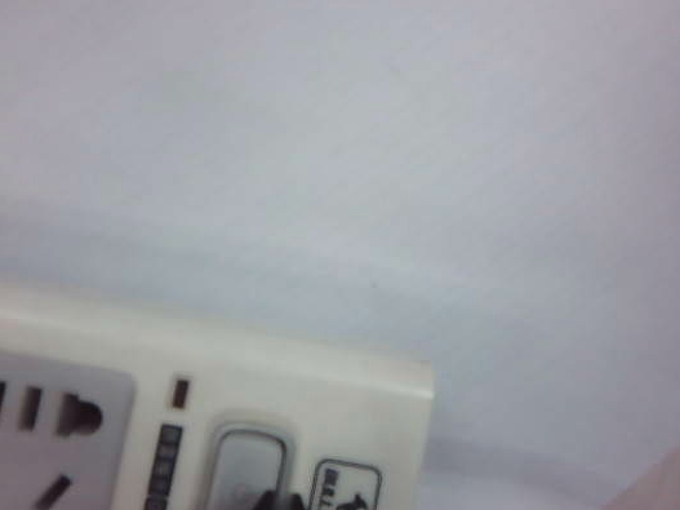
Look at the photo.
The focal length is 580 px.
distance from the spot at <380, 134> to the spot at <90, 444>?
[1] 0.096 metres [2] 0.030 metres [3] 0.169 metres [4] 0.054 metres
[1] 0.096 metres

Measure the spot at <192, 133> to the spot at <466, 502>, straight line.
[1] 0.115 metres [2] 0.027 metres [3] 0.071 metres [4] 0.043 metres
[1] 0.115 metres

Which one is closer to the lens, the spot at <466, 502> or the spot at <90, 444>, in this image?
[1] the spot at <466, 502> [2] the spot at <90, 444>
[2] the spot at <90, 444>

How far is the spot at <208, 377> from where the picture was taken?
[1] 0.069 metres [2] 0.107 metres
[2] 0.107 metres

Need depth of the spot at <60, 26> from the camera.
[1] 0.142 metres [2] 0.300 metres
[1] 0.142 metres

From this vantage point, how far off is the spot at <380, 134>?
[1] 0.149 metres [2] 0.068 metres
[1] 0.149 metres

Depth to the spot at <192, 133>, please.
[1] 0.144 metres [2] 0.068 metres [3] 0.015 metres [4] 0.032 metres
[1] 0.144 metres

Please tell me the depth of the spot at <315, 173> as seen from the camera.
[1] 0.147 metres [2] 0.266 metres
[1] 0.147 metres

